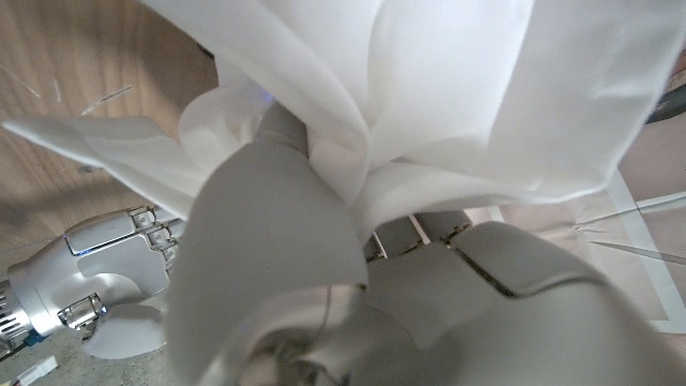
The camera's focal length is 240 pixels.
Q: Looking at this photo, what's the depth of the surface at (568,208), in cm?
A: 35.8 centimetres
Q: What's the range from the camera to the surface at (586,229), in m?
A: 0.351 metres
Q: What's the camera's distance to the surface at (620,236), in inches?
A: 13.0 inches
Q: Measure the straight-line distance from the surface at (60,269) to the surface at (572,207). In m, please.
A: 0.608 metres
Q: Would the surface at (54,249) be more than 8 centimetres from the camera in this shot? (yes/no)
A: yes
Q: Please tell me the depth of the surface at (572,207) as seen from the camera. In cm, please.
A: 35.5 centimetres
